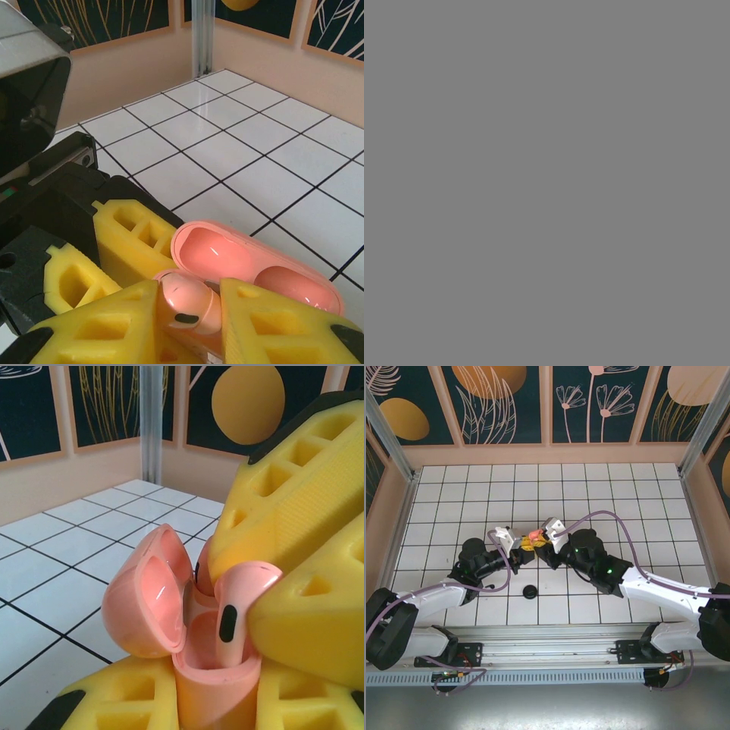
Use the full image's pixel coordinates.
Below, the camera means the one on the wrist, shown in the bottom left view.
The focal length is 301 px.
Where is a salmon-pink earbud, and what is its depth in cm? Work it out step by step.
Location: (241, 605)
Opposite edges: (215, 649), (257, 561)
Size in pixels = √((257 - 215)² + (649 - 561)²) = 98 px
Actual size ≈ 2.2 cm
Depth = focal length × actual size / size in pixels = 301 × 2.2 / 98 = 6.8 cm
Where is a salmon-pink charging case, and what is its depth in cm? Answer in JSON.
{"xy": [213, 685], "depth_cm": 6.2}
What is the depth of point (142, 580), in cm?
6.9
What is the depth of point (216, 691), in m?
0.063
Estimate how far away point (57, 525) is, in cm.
56.2
